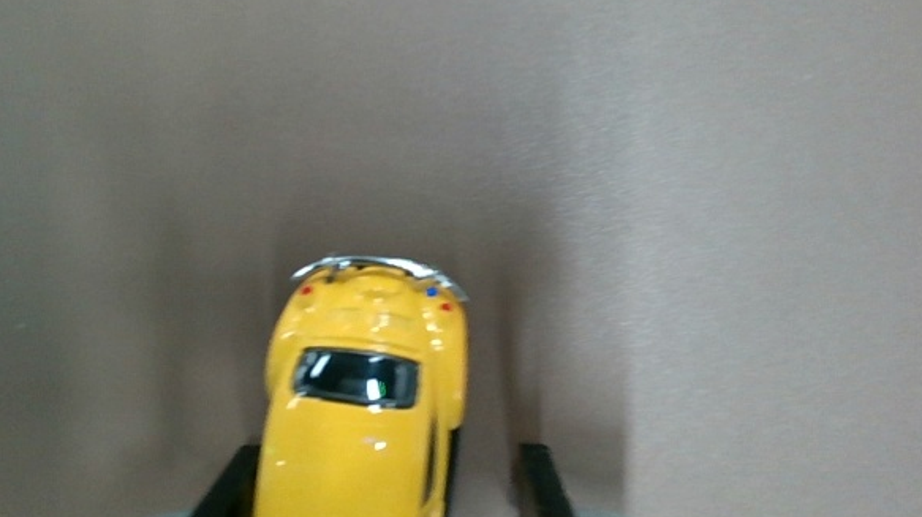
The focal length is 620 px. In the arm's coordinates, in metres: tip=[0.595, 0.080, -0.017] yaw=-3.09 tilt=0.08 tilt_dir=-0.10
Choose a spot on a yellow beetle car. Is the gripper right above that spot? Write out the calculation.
Yellow beetle car: pixel (366, 366)
Spot straight below the gripper: (393, 470)
Offset right in the picture ≈ 0.001 m
Offset up in the picture ≈ 0.040 m
Picture right, in the arm's axes = (cos(yaw), sin(yaw)) = (cos(-3.09), sin(-3.09)) = (-0.999, -0.052)
Picture up, in the arm's axes = (-sin(yaw), cos(yaw)) = (0.052, -0.999)
Move = offset right * picture right + offset up * picture up = 0.001 * (-0.999, -0.052) + 0.040 * (0.052, -0.999) = (0.001, -0.040) m
Goal = tip + move = (0.595, 0.080) + (0.001, -0.040) = (0.596, 0.040) m
Distance to move = sqrt(0.001^2 + (-0.040)^2) = 0.040 m
Lined up (within 0.02 m)? 0.040 >= 0.02, so no
